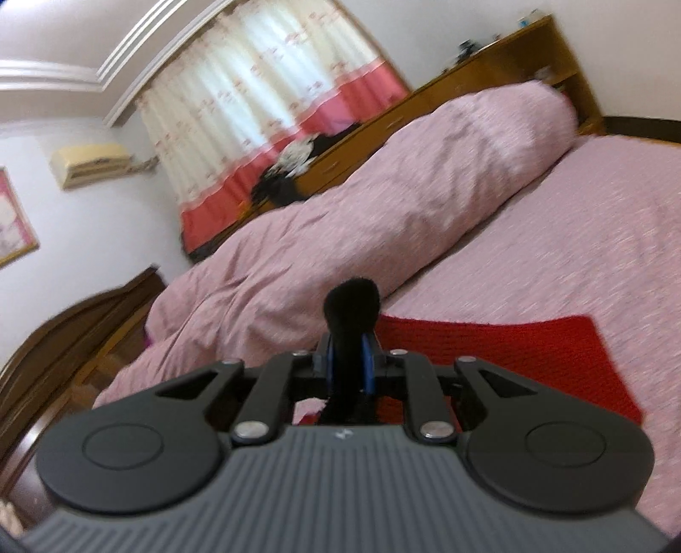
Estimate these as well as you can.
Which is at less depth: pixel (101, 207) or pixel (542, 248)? pixel (542, 248)
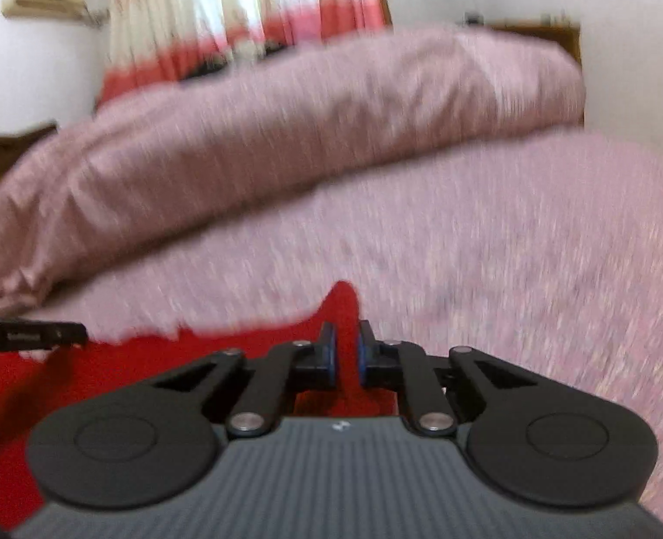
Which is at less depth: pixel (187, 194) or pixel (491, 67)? pixel (187, 194)
